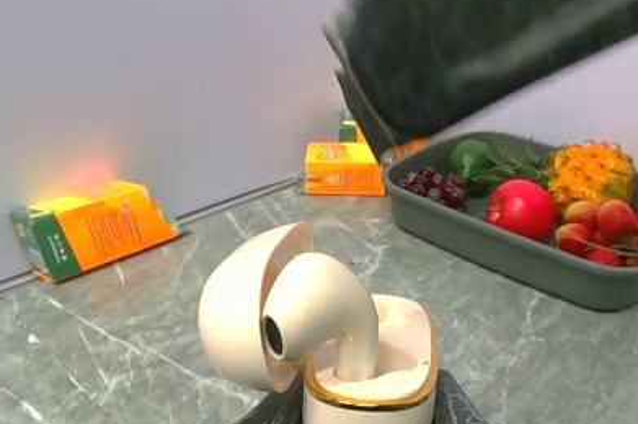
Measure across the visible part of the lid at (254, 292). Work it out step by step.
Physical size ~ 2.5 cm
Edge pixels: (245, 385), (260, 234)
Size in the image = sqrt((260 - 245)**2 + (385 - 234)**2) = 152 px
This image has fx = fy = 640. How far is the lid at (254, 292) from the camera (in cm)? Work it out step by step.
Distance from the camera = focal length * physical size / size in the image = 640 * 2.5 / 152 = 10.5 cm
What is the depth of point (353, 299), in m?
0.099
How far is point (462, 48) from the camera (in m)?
0.064
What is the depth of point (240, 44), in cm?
76.9
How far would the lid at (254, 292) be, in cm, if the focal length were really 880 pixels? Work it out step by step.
Distance from the camera = focal length * physical size / size in the image = 880 * 2.5 / 152 = 14.5 cm
